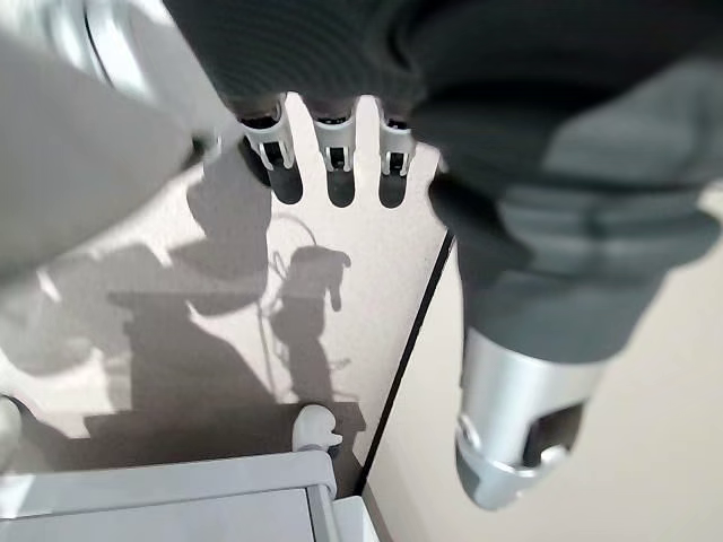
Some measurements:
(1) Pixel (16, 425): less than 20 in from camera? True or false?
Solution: False.
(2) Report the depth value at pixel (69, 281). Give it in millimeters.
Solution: Pixel (69, 281) sits 581 mm from the camera.
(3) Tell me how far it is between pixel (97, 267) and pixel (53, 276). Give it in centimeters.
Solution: The vector from pixel (97, 267) to pixel (53, 276) has a length of 7.0 cm.
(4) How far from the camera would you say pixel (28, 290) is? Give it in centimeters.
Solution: From the viewpoint of this photo, pixel (28, 290) is 57.7 cm away.
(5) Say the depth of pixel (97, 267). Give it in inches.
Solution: Measured from the camera, pixel (97, 267) is 23.0 in away.
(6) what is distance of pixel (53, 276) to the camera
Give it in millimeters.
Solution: The camera is separated from pixel (53, 276) by 579 mm.
